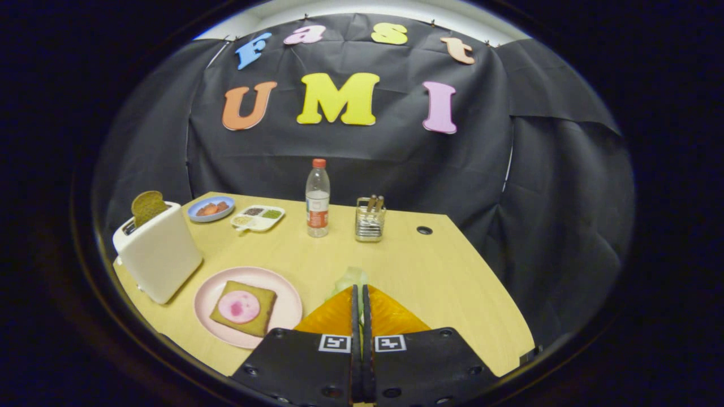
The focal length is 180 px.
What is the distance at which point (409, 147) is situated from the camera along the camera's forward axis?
0.734 metres

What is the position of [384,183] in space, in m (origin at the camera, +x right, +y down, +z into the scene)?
(0.076, -0.117, 0.802)

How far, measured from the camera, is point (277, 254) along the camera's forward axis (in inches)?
15.30

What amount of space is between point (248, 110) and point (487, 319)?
3.946 ft

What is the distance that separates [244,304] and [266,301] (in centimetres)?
4.2

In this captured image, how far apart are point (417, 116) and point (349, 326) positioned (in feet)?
2.697

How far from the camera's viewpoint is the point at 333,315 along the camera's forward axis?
0.296ft

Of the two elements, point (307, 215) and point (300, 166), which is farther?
point (300, 166)

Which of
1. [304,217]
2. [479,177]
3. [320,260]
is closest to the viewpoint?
[320,260]

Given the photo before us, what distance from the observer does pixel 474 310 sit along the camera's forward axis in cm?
25.4

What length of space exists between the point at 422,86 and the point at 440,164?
0.432 metres

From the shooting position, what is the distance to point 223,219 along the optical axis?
18.89 inches

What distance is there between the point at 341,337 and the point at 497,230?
94.8cm

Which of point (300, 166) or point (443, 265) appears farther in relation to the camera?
point (300, 166)

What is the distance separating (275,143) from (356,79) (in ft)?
1.612

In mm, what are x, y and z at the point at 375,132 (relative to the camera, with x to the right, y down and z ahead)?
(34, -362, 713)

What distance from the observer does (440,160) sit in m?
0.755

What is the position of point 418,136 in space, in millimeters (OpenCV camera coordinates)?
(223, -349, 711)

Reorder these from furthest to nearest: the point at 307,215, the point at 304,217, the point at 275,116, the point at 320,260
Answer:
the point at 275,116 > the point at 304,217 > the point at 307,215 > the point at 320,260

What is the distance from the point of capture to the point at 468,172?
74.8cm

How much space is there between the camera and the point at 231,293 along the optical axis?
0.206 metres

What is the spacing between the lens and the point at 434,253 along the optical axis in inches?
17.92

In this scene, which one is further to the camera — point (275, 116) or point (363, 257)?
point (275, 116)
